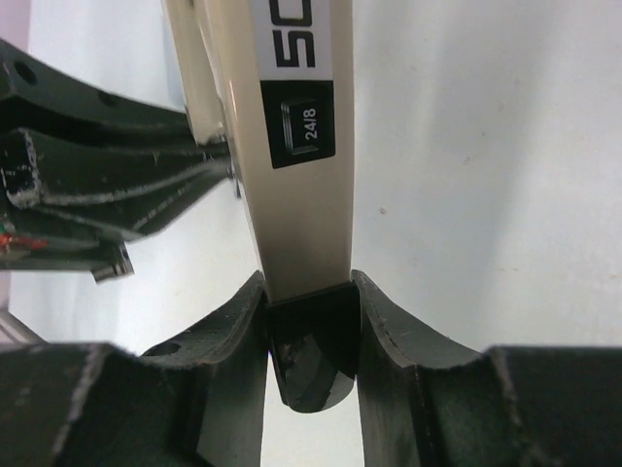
Between the surface at column 421, row 228 and the surface at column 319, row 269, the one lying at greater depth is the surface at column 421, row 228.
Given the surface at column 452, row 161 and the surface at column 326, row 40, the farther one from the lens is the surface at column 452, row 161.
The surface at column 548, row 66 is at a depth of 18.8cm.
The depth at the surface at column 175, row 382 is 4.7cm.
The actual distance between the surface at column 319, row 269 and the surface at column 452, row 161 is close to 13.6cm.
The surface at column 390, row 423 is at a depth of 7.4cm.
